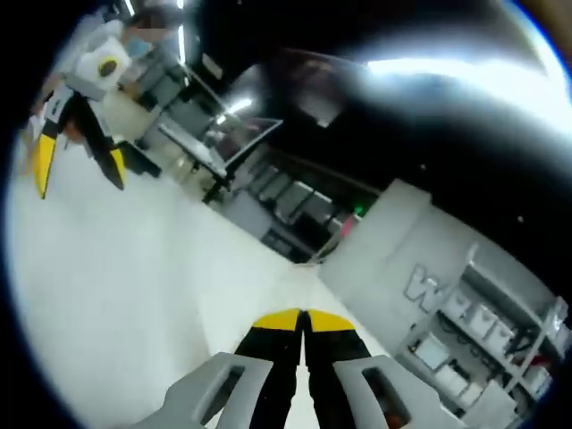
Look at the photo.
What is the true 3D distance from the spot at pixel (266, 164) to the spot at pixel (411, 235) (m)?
3.982 meters
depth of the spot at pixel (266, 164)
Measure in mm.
4979 millimeters
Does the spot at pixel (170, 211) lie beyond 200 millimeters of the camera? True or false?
true
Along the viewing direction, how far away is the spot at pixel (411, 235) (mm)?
2482 millimeters
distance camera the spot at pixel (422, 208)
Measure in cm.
251.9 centimeters
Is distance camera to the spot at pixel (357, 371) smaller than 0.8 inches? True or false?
false
